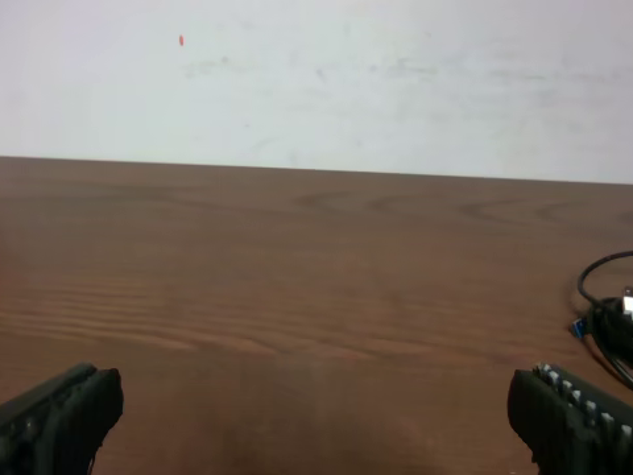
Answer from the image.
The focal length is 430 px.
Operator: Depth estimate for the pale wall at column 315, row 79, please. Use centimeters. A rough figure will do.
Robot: about 56 centimeters
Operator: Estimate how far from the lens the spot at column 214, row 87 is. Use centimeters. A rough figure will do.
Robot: about 57 centimeters
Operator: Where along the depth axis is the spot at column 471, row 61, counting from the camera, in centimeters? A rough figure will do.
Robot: about 53 centimeters
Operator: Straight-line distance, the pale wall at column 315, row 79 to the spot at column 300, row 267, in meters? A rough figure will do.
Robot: about 0.27 meters
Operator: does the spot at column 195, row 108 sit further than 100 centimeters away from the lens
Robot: nope
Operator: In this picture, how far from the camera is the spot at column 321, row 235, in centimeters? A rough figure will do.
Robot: about 46 centimeters
